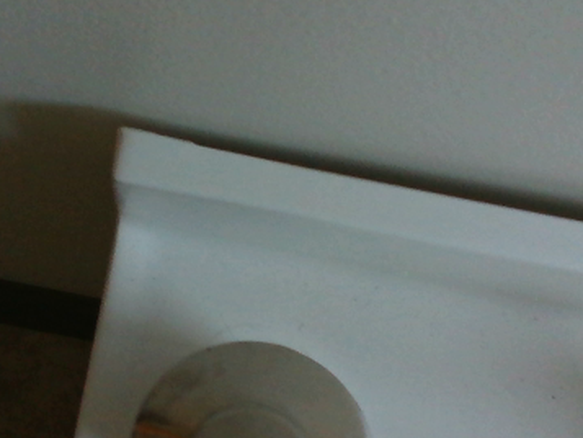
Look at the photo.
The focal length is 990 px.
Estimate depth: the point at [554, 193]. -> Around 33.4 centimeters.
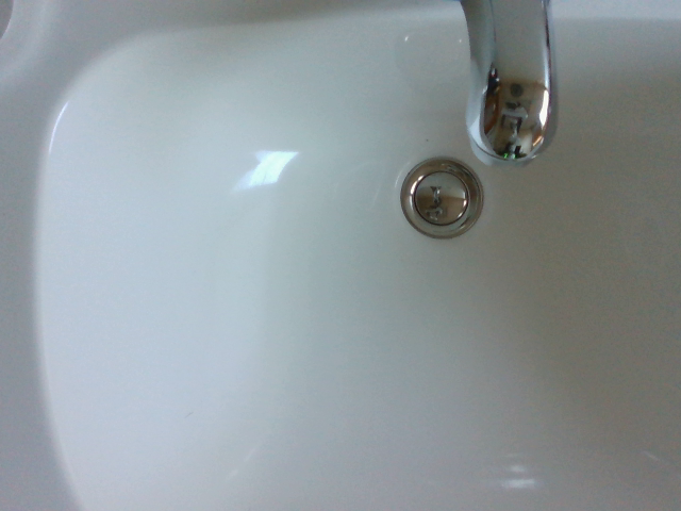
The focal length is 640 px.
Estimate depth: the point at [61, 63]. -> Around 30.1 centimeters.
